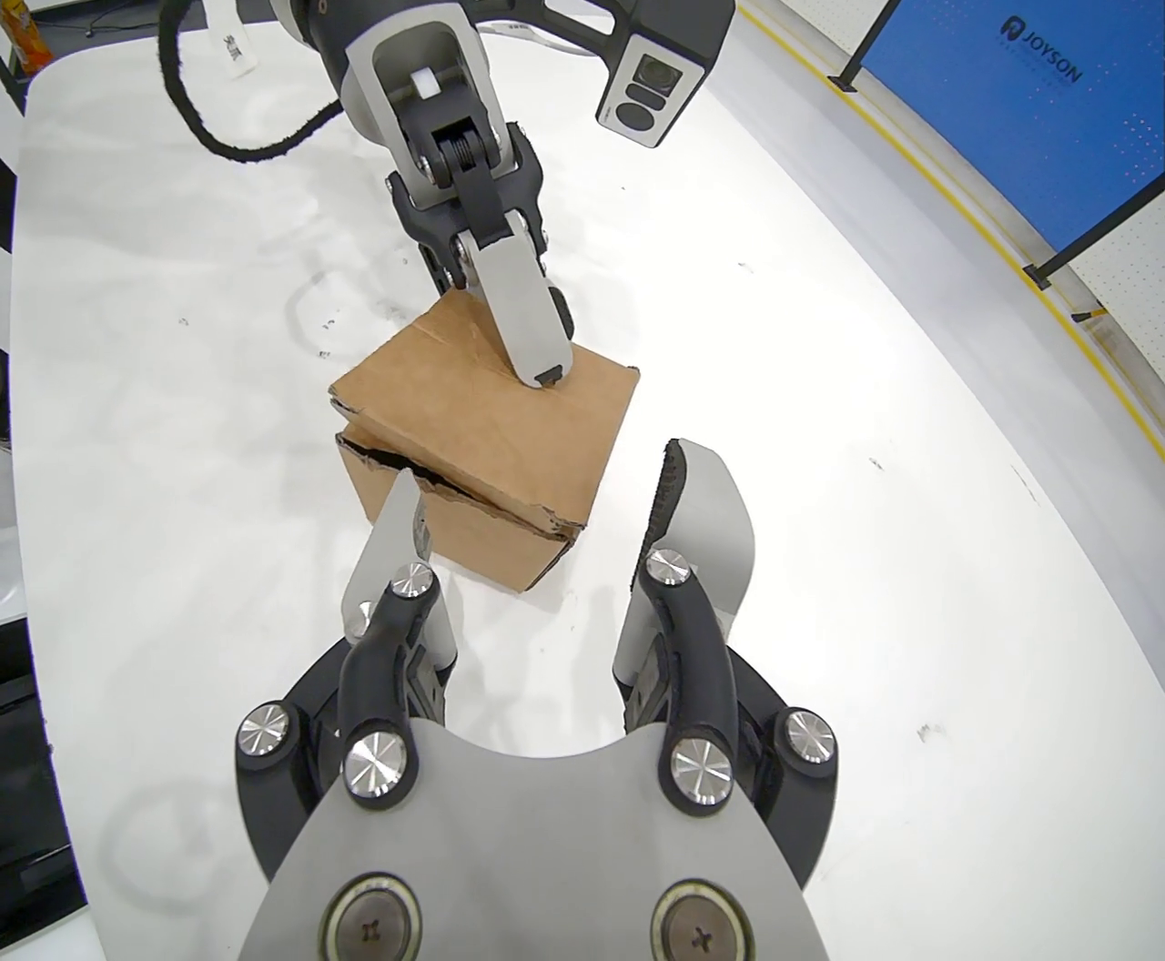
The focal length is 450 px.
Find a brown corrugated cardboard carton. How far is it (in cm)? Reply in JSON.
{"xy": [507, 461], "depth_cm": 14.5}
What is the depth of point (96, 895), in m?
0.138
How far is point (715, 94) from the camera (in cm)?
173.6
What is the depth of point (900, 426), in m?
0.312
